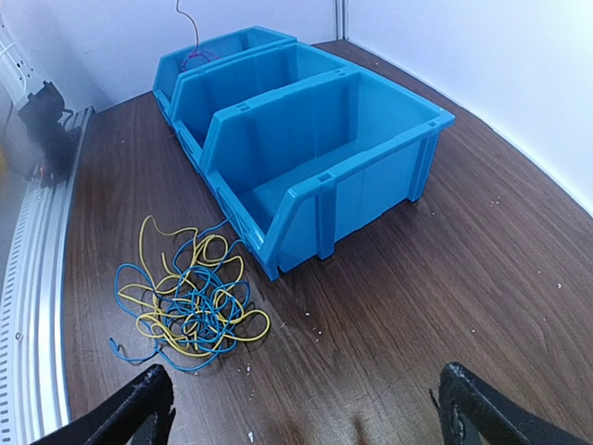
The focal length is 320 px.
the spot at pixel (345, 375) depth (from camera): 24.6cm
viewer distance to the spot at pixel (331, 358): 25.8cm
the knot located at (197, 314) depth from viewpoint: 28.1cm
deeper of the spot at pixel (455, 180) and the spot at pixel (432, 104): the spot at pixel (455, 180)
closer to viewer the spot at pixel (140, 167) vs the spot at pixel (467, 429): the spot at pixel (467, 429)
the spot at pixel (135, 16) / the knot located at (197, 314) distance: 69.5cm
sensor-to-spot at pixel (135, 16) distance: 55.8cm
